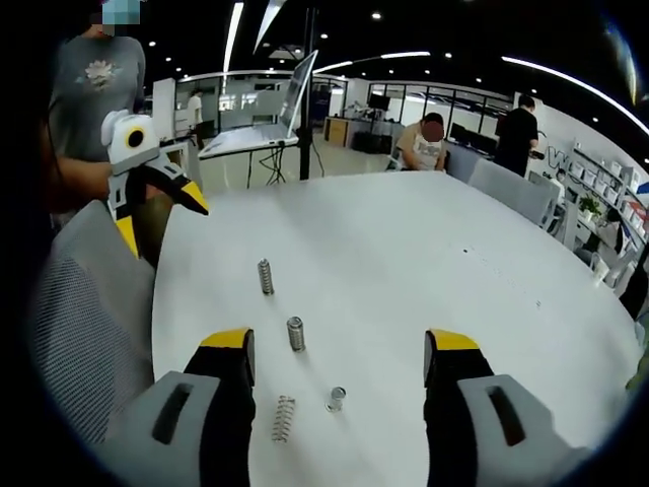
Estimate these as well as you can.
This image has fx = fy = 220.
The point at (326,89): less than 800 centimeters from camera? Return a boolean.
True
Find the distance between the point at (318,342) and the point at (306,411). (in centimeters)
About 8.7 centimeters apart.
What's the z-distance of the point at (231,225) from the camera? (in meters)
Depth: 0.429 meters.
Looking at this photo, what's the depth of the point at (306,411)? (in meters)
0.161 meters from the camera.
